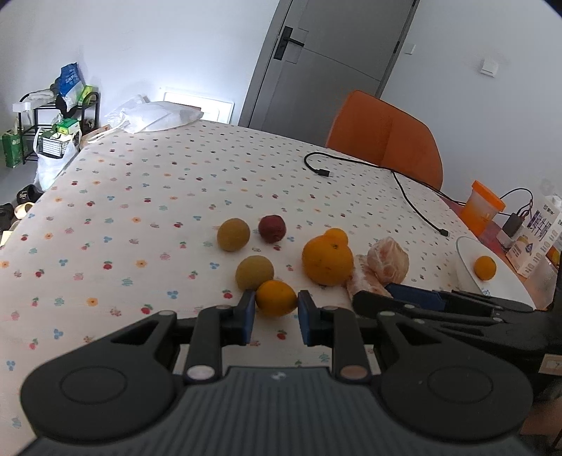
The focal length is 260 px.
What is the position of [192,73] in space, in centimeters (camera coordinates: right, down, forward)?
(-53.3, -99.9, 133.6)

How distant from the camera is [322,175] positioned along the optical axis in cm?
40.0

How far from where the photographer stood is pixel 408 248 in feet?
1.026

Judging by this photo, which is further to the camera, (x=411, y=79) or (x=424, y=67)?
(x=411, y=79)

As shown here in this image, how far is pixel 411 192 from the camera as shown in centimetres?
51.4

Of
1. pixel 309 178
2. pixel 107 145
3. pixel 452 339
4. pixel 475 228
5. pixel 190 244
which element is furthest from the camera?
pixel 475 228

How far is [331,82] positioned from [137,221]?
1698 mm

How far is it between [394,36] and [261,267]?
196.7 cm

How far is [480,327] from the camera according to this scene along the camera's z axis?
0.102m

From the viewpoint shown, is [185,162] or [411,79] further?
[411,79]

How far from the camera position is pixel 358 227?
308 millimetres

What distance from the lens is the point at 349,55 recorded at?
1376mm

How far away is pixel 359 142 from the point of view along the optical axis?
28.47 inches

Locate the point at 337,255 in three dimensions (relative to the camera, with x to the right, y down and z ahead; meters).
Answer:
(0.045, 0.016, 0.196)

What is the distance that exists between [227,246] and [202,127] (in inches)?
11.98

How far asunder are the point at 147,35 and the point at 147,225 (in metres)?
1.654

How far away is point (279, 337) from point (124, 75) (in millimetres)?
1806

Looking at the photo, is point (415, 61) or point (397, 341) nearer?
point (397, 341)

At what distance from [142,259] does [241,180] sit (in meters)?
0.168

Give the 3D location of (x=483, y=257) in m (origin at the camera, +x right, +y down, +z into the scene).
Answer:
(0.311, 0.035, 0.307)

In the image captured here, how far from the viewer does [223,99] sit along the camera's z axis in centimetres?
148.8

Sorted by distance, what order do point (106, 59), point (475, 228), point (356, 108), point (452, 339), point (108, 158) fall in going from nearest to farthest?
point (452, 339) → point (108, 158) → point (475, 228) → point (356, 108) → point (106, 59)

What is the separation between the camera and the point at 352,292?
8.04 inches
